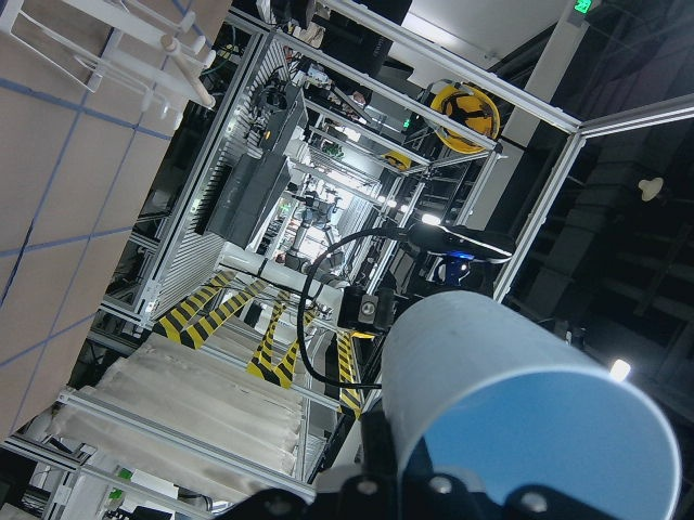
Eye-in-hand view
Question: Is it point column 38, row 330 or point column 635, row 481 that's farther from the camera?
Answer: point column 38, row 330

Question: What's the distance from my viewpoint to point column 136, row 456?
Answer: 2183 mm

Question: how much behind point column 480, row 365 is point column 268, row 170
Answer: 1888 mm

